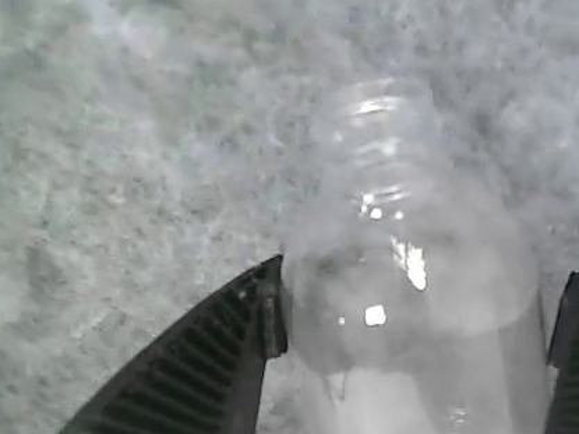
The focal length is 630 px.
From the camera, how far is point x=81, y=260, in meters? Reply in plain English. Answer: The z-distance from the camera to point x=81, y=260 is 0.135 meters.
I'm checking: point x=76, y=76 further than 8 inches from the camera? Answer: no
